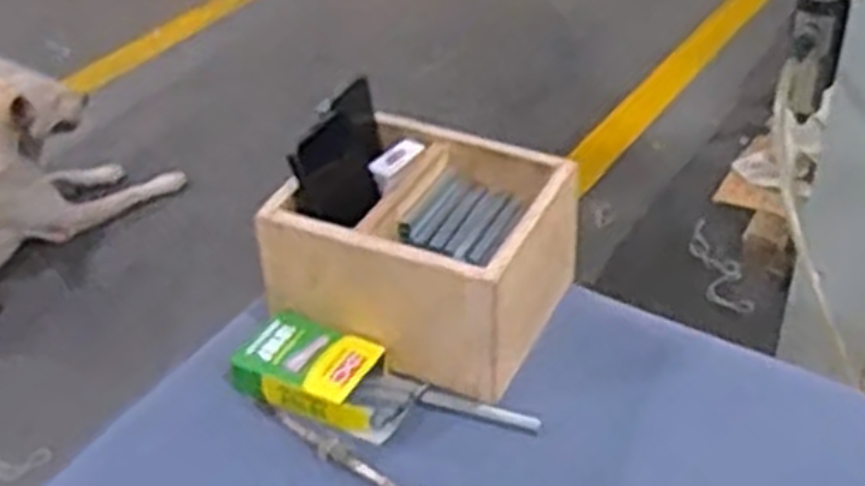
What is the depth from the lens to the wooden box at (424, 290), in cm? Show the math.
Opposite edges: (273, 193), (565, 295)
True size parallel to the image plane: about 27.7 cm
Apparent size = sqrt((565 - 273)^2 + (295 - 193)^2) = 309 px
Focal length: about 1100 px
Distance = focal length * true size / apparent size = 1100 * 27.7 / 309 = 98.6 cm
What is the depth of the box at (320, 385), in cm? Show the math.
Opposite edges: (233, 352), (404, 418)
True size parallel to the image plane: about 15.3 cm
Apparent size = sqrt((404 - 233)^2 + (418 - 352)^2) = 183 px
Distance = focal length * true size / apparent size = 1100 * 15.3 / 183 = 92.0 cm
